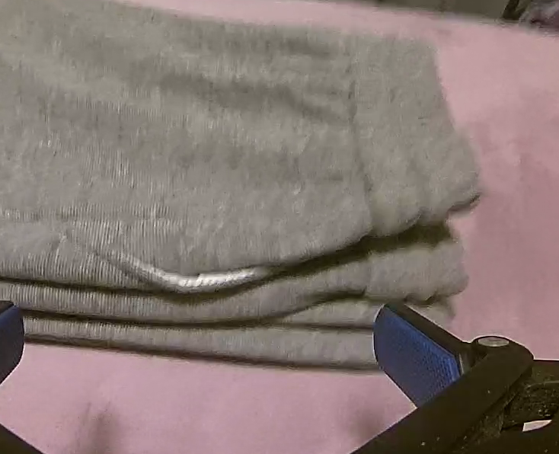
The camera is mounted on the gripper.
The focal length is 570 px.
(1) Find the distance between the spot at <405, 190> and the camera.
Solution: It's roughly 227 millimetres from the lens.
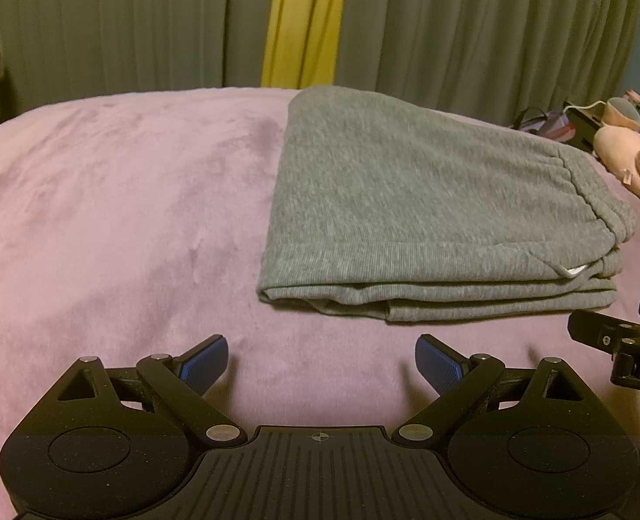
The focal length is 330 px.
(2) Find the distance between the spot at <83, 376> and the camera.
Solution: It's roughly 73 millimetres from the lens.
